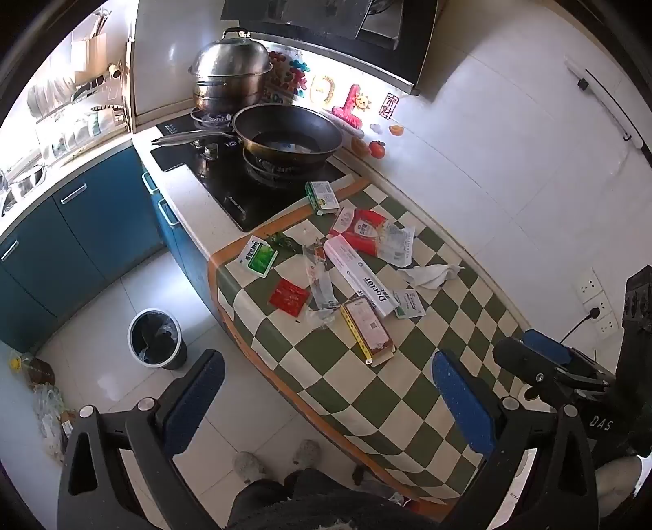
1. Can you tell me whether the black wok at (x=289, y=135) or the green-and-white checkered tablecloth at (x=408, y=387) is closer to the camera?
the green-and-white checkered tablecloth
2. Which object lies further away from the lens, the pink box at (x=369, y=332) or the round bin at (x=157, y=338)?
the round bin
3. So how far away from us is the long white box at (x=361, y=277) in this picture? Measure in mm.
around 526 mm
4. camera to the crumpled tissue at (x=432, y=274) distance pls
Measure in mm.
around 620 mm
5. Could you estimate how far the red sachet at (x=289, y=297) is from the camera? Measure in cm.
around 48.8 cm
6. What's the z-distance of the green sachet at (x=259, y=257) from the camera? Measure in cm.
around 51.5 cm
